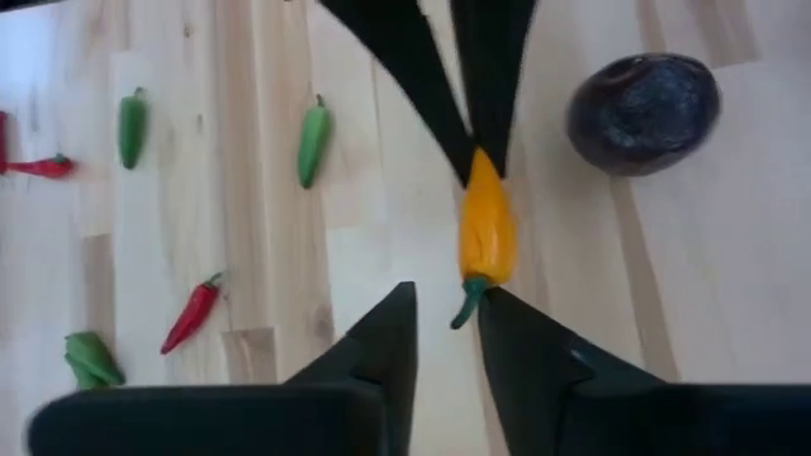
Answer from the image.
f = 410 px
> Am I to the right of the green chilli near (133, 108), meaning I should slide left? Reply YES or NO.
YES
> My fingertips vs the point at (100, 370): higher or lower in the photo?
higher
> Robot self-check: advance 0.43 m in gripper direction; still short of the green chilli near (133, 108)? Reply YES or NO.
NO
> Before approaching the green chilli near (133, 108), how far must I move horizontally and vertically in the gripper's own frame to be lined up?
0.220 m left, then 0.039 m up
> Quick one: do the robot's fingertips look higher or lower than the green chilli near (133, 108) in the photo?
lower
